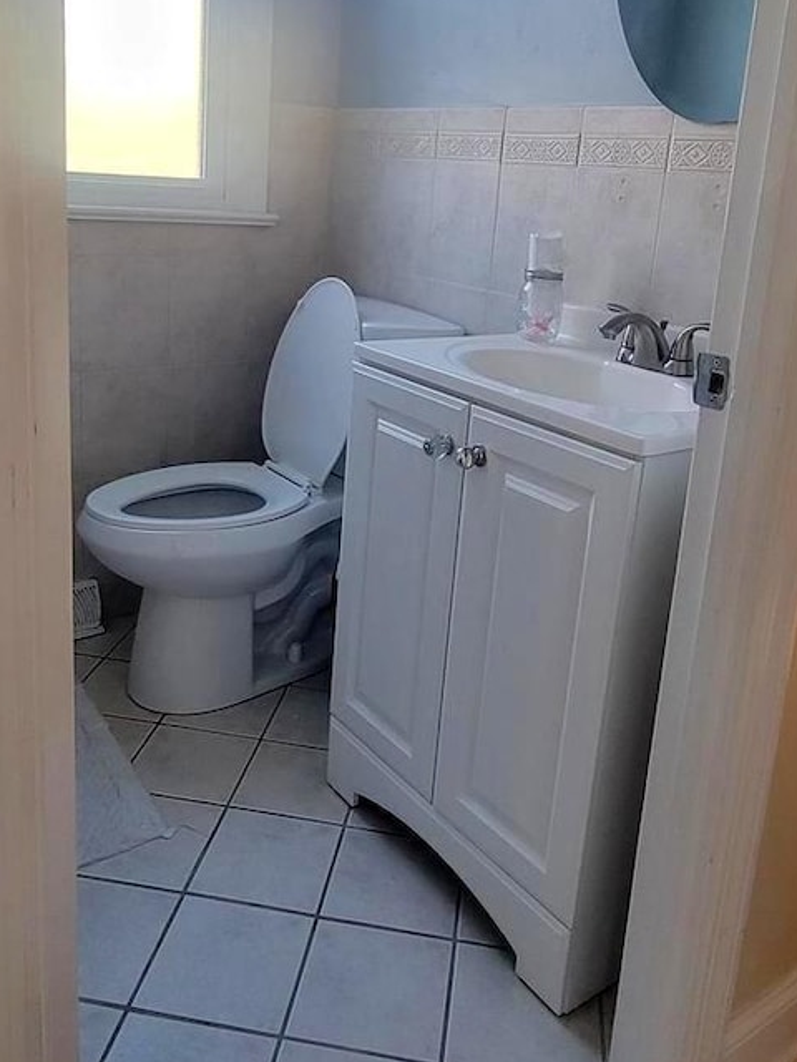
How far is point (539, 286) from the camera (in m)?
1.693
